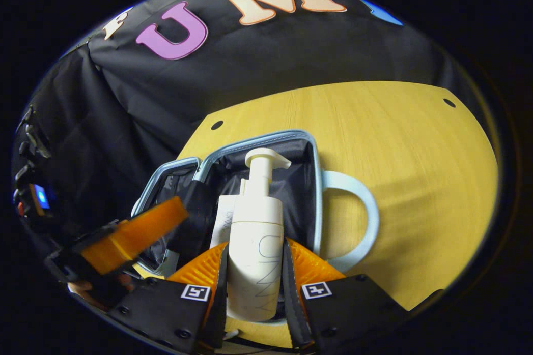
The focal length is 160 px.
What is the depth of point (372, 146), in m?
0.268
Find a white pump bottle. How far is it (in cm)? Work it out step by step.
Pixel: (257, 212)
Edges: (229, 232), (283, 237)
Size in pixels = √((283 - 229)² + (237 - 232)²) = 54 px
True size ≈ 4.3 cm
Depth = focal length × true size / size in pixels = 160 × 4.3 / 54 = 12.7 cm
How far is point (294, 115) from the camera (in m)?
0.442
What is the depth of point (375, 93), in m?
0.345
